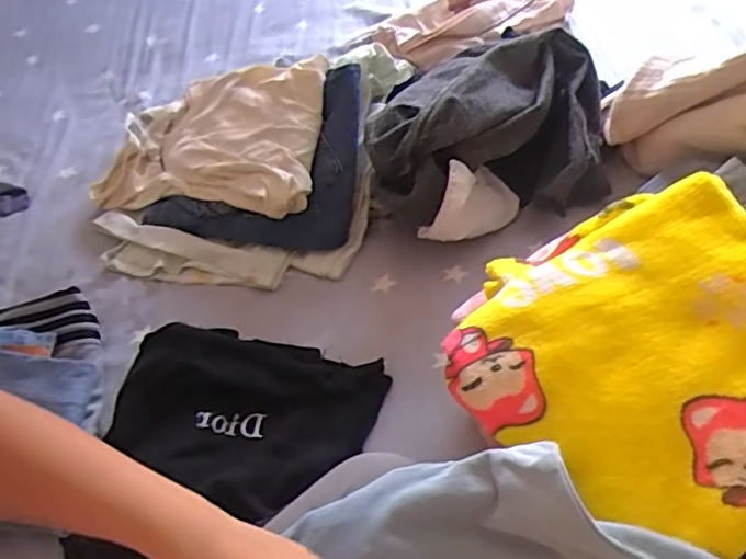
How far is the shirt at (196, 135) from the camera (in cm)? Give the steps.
Opposite edges: (90, 188), (310, 188)
Real span ~ 30.0 cm
Apparent span = 310 - 90 = 220 px
Focal length ~ 650 px
Distance = focal length * real span / apparent span = 650 * 30.0 / 220 = 88.6 cm
